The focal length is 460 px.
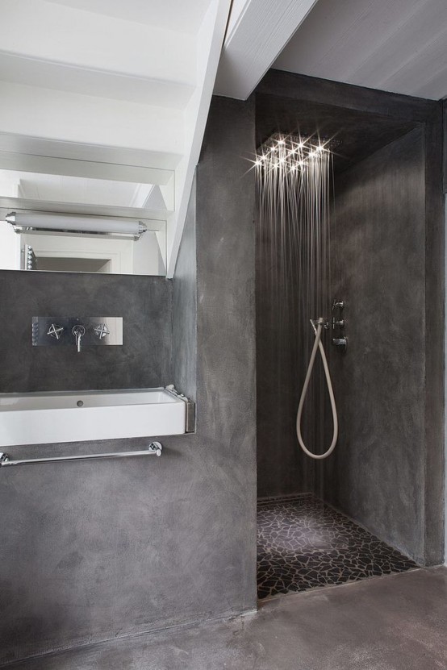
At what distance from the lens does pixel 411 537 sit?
2.48 metres

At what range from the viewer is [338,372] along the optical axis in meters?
3.16

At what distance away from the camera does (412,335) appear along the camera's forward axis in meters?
2.47

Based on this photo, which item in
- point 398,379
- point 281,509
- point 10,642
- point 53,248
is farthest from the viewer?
point 281,509

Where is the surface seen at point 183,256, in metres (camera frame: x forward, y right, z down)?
(2.13, -0.18, -0.36)

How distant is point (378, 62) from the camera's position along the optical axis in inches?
80.7

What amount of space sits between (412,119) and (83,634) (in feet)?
9.11

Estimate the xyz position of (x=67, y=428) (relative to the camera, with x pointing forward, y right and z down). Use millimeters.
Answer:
(1696, -575, 345)

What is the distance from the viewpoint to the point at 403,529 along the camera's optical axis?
2.53m

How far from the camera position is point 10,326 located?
2.17 meters

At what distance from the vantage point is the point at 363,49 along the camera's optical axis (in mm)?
1957

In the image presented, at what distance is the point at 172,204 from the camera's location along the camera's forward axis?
82.8 inches

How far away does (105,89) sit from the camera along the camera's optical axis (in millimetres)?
1812

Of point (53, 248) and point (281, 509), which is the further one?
point (281, 509)

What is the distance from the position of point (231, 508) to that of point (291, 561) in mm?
737

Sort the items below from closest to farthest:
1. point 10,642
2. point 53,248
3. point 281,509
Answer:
1. point 10,642
2. point 53,248
3. point 281,509

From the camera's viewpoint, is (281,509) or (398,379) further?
(281,509)

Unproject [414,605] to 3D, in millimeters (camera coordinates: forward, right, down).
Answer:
(2068, 857, 1218)

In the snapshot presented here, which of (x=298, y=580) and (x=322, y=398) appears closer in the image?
(x=298, y=580)

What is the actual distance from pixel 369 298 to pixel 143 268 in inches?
55.5

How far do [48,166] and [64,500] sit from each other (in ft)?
4.50

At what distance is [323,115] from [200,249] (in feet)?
3.35

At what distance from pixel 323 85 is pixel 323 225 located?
78cm
